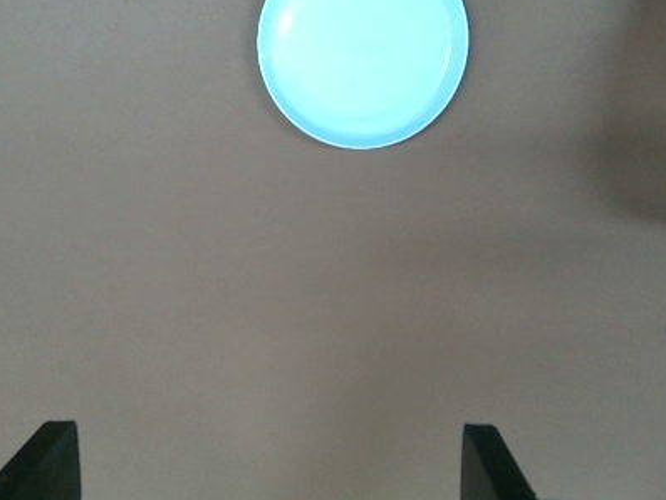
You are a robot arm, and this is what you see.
In the real scene, the surface at (606,151) and the surface at (5,237) are separated by 0.587 m, point to point.
The z-distance from the camera to the surface at (341,4) is 0.566 m.
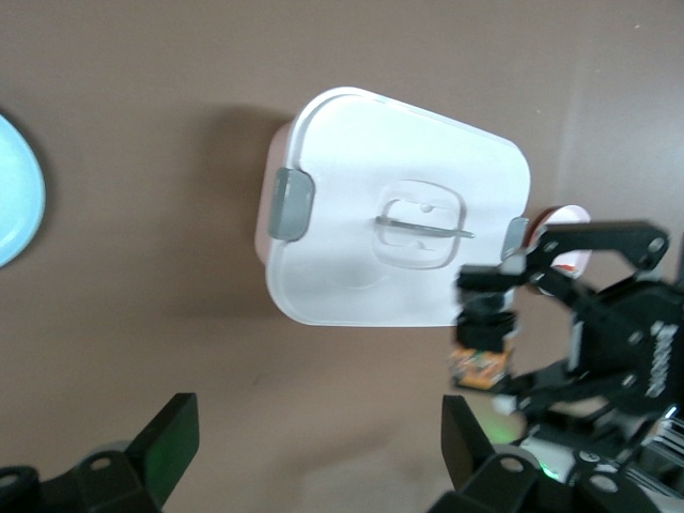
In the real scene, the surface at (381,28) and the surface at (297,246) are separated by 0.342 m, point to point.
The z-distance from the camera to the surface at (297,246) is 0.395 m.
